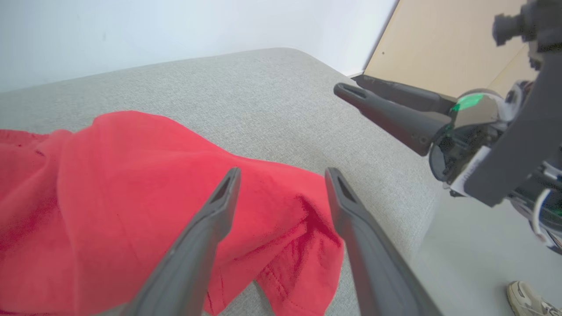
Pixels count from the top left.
- How far are the spot at pixel 350,57 and the spot at pixel 71,67 from each other? (in m)
- Around 1.117 meters
- What's the spatial distance between the spot at pixel 196,91 and the spot at pixel 229,199? (in m)
- Around 0.262 meters
- How far away from the viewer does the spot at pixel 293,148 sit? (in m)
- Around 0.271 meters
- Say which is more distant from the camera: the spot at pixel 196,91 or the spot at pixel 350,57.
- The spot at pixel 350,57
